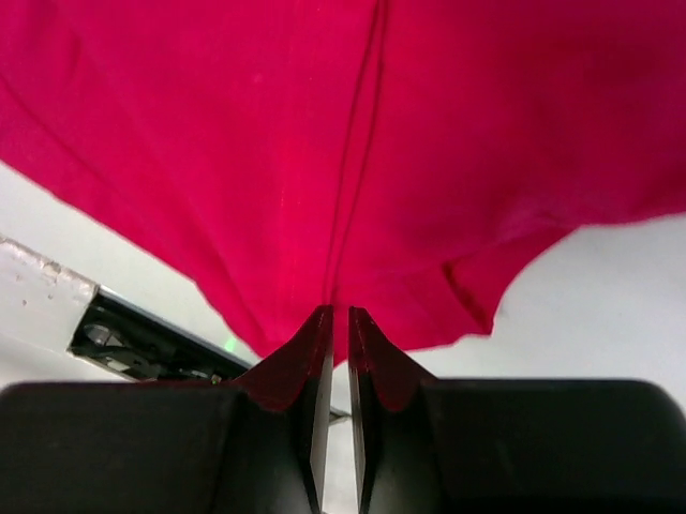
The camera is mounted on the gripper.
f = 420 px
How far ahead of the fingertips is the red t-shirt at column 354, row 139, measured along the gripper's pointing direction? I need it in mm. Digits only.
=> 44
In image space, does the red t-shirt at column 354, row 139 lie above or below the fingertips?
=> above
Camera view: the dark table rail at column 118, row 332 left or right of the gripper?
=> left
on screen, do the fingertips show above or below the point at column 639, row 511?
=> above
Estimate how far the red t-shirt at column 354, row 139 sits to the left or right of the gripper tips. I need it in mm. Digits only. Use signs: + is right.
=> 5
